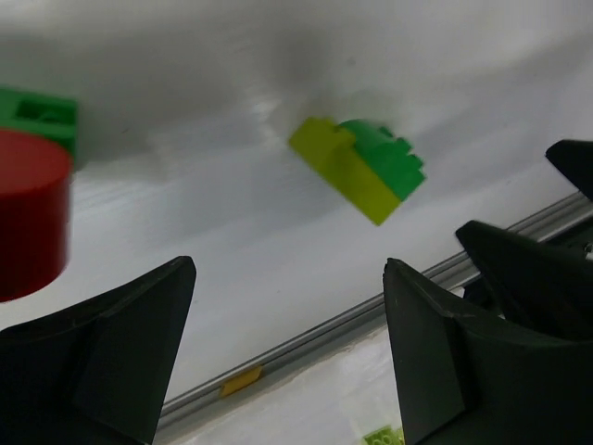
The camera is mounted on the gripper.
[request] In a mirrored, selfie-style preview of this shot, which way from the green brick at pixel (48,116) is the yellow-green brick at pixel (324,144): right or left?
[reply] left
[request] Between the claim that the green brick at pixel (48,116) is further left than the yellow-green brick at pixel (324,144) and the claim that the yellow-green brick at pixel (324,144) is further left than the green brick at pixel (48,116), which is correct, the first claim or the second claim?
[reply] the first claim
